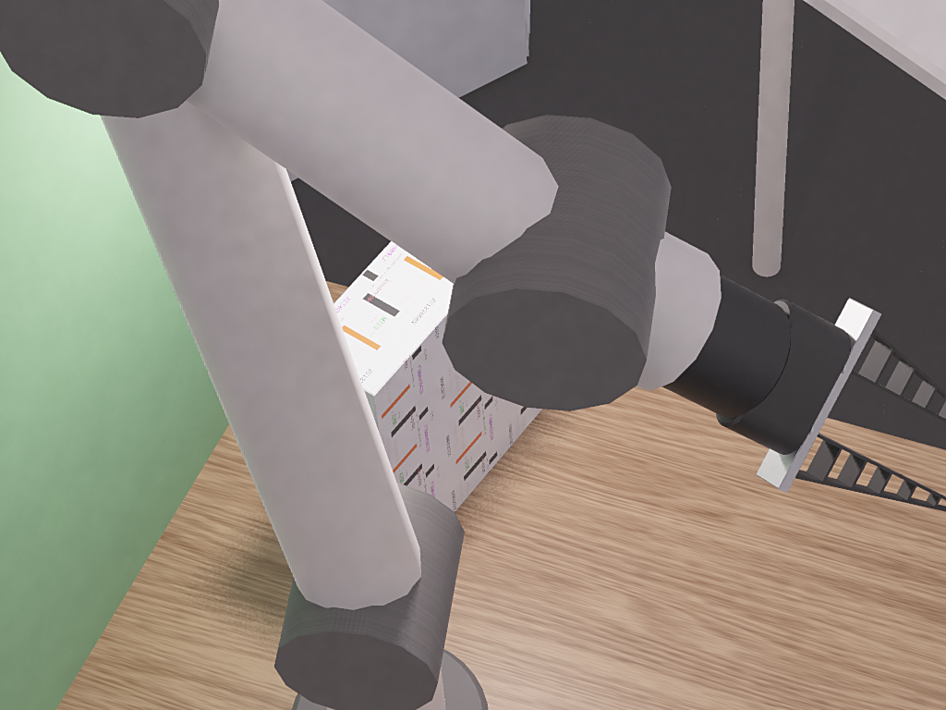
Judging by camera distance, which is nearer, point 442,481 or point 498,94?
point 442,481

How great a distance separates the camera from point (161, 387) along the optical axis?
190.8cm

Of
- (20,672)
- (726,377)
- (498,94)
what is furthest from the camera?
(498,94)

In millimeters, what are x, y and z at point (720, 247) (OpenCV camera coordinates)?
(247, -107, 3002)

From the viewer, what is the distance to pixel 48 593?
184.6 centimetres

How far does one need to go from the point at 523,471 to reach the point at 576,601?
0.353 ft

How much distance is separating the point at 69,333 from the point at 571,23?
59.59 inches

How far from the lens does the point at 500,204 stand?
1.361m

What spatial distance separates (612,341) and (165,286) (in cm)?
55.6

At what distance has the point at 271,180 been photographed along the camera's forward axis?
142.7cm

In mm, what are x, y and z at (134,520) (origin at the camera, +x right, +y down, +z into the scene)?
(-218, 106, 1937)

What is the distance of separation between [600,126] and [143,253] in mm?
489

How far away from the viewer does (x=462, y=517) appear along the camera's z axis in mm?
1987

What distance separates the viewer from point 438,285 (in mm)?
1840

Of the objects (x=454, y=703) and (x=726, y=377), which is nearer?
(x=726, y=377)

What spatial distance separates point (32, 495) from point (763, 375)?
52.7 cm

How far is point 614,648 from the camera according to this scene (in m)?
1.922

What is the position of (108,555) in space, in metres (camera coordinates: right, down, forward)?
(-0.232, 0.127, 1.916)

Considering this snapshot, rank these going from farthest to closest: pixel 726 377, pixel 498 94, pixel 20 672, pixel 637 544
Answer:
pixel 498 94, pixel 637 544, pixel 20 672, pixel 726 377

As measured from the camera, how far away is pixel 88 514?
1.864 metres

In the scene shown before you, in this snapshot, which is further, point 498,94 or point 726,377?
point 498,94

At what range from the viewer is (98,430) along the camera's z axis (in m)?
1.837

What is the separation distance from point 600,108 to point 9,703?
1418 mm
